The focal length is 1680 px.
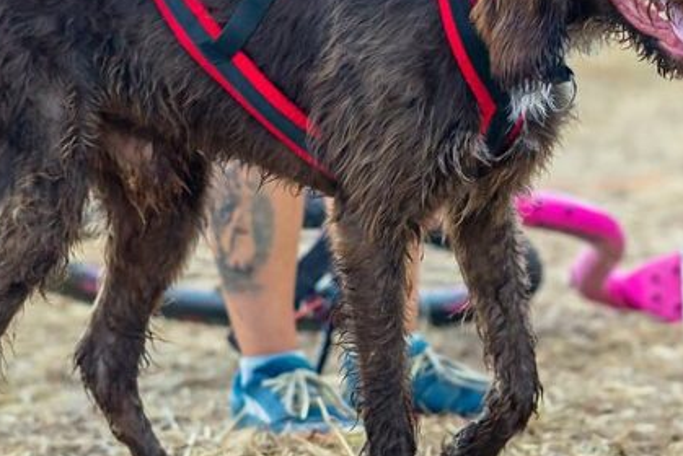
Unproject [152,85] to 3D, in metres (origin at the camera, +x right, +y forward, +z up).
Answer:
(-0.39, 3.44, 0.29)

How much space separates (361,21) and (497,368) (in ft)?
2.52

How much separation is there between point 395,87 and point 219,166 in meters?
1.00

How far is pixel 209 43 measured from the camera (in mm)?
3347

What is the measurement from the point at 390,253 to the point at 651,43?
2.12 ft

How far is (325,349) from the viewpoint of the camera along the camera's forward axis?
4.05 meters

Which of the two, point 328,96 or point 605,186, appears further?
point 605,186

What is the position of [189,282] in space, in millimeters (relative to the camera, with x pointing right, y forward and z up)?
(-472, 5284, -169)

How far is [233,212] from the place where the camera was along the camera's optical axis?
4.10 m

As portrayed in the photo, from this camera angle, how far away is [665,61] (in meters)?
3.14

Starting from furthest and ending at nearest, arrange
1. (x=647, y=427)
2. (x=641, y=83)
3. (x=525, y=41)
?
1. (x=641, y=83)
2. (x=647, y=427)
3. (x=525, y=41)

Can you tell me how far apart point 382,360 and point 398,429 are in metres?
0.13

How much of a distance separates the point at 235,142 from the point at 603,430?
1.23 meters

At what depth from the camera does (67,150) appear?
3.41m

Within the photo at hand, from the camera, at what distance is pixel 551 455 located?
388cm

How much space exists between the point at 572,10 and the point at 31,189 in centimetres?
113

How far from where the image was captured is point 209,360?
4.87 metres

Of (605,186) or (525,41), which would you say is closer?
(525,41)

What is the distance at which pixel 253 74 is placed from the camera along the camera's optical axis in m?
3.35

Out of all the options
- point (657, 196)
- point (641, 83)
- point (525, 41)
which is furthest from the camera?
point (641, 83)

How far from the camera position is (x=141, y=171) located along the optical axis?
3.68 m

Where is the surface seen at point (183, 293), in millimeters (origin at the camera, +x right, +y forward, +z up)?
(-454, 4877, -189)

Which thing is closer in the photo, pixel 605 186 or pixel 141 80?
pixel 141 80
